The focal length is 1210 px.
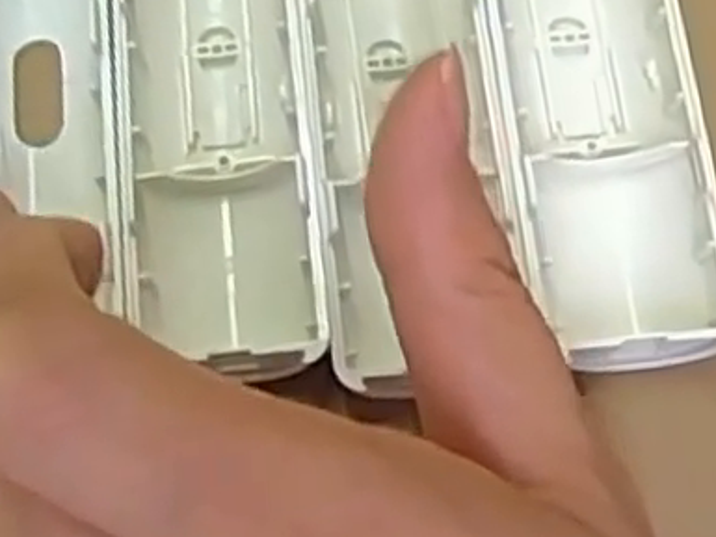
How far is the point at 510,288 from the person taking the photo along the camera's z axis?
0.498ft

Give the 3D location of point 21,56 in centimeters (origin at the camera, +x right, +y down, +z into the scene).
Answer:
(-6.4, -4.0, 22.3)

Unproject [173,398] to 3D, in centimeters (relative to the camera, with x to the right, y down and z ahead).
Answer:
(-1.8, 1.3, 12.1)

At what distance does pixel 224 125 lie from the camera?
0.222m

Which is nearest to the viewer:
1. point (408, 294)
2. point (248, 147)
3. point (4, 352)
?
point (4, 352)

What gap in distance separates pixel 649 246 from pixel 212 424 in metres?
0.112

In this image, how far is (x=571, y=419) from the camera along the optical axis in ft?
0.500

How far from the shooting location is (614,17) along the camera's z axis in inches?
8.83

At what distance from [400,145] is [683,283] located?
0.257ft

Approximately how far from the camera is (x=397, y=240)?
0.492 ft

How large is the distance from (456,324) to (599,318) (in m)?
0.067

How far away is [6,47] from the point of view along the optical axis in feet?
0.731

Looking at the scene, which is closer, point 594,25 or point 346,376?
point 346,376

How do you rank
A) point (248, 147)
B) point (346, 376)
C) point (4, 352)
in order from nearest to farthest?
1. point (4, 352)
2. point (346, 376)
3. point (248, 147)

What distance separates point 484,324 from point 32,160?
102 millimetres

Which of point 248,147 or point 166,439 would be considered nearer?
point 166,439

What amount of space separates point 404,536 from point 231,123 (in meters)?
0.112

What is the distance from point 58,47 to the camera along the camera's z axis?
0.731ft

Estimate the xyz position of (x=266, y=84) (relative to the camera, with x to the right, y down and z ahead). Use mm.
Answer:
(-16, -33, 216)

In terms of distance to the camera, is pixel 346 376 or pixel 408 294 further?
pixel 346 376

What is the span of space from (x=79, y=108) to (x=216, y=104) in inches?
1.00

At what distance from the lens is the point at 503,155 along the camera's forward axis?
8.07 inches

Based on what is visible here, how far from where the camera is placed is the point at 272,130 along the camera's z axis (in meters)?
0.214
